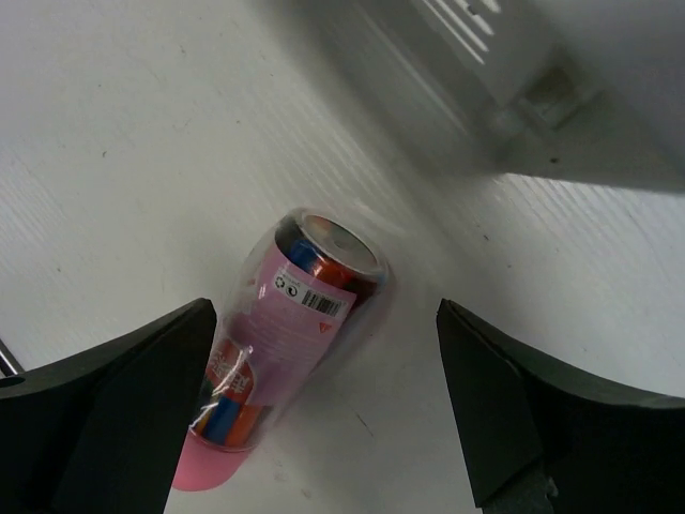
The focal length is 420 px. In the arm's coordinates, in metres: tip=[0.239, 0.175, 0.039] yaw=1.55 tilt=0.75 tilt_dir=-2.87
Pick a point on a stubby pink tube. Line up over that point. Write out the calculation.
Stubby pink tube: pixel (289, 343)
Where the gripper would land: (325, 310)
Offset right in the image: about -0.009 m
Offset up in the image: about -0.009 m
Image right, in the arm's axes = (cos(yaw), sin(yaw)) = (cos(1.55), sin(1.55)) = (0.021, 1.000)
Image up, in the arm's axes = (-sin(yaw), cos(yaw)) = (-1.000, 0.021)
Move = offset right * image right + offset up * image up = -0.009 * (0.021, 1.000) + (-0.009) * (-1.000, 0.021) = (0.009, -0.009) m
Goal = tip + move = (0.239, 0.175) + (0.009, -0.009) = (0.248, 0.166) m
Length of the move = sqrt(0.009^2 + (-0.009)^2) = 0.013 m
Lined up already (within 0.02 m)? 0.013 < 0.02, so yes
